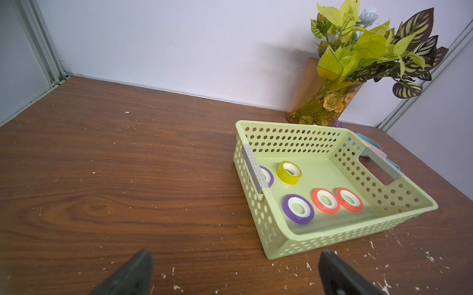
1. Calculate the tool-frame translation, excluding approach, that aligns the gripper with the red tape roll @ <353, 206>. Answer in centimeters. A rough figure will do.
Move the gripper 24 centimeters to the right and 14 centimeters down.
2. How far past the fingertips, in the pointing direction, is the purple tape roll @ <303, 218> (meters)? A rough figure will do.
Approximately 0.15 meters.
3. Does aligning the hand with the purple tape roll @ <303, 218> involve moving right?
yes
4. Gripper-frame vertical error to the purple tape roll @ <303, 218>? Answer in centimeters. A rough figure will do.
It's 12 centimeters down in the gripper's frame.
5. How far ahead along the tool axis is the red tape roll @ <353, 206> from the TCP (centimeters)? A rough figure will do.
Estimated 20 centimeters.
